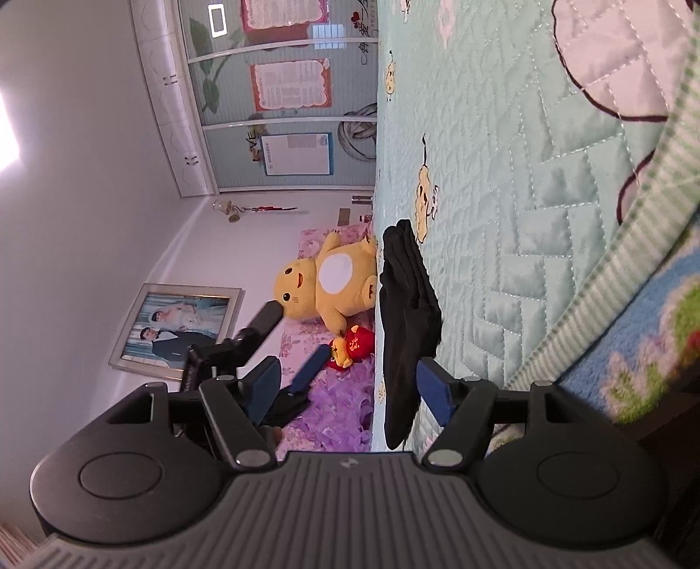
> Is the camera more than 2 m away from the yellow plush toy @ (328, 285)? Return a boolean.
False
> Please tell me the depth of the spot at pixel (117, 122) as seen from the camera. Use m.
1.78 m
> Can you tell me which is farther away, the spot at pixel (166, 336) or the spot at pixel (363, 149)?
The spot at pixel (363, 149)
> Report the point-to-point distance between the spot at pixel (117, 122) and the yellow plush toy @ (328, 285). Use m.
2.08 m
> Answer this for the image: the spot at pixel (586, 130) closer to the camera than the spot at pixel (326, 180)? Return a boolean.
True
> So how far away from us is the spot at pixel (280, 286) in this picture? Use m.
1.80 m
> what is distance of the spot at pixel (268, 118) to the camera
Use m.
2.44 m
